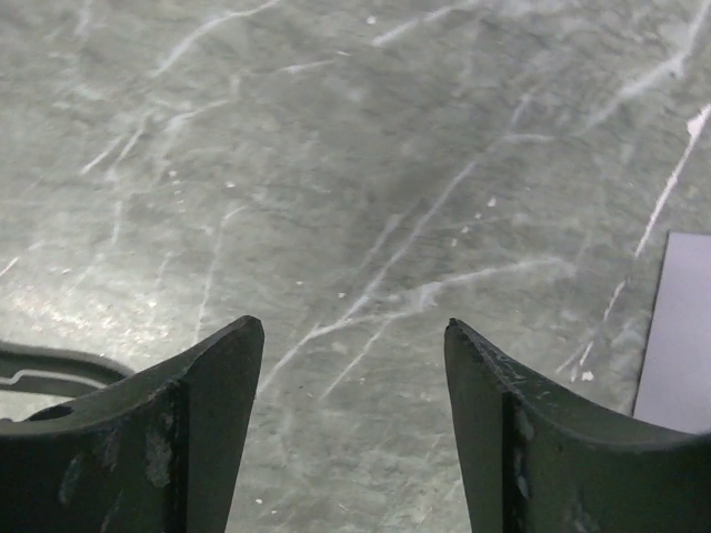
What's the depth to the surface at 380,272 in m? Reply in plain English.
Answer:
0.256 metres.
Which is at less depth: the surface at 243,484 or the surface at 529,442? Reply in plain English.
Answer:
Should be the surface at 529,442.
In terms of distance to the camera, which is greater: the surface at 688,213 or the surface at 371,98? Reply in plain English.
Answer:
The surface at 688,213 lies farther out.
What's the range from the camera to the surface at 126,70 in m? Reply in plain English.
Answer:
It's about 0.218 metres away.
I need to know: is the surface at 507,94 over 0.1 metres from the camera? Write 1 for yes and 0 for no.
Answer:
1
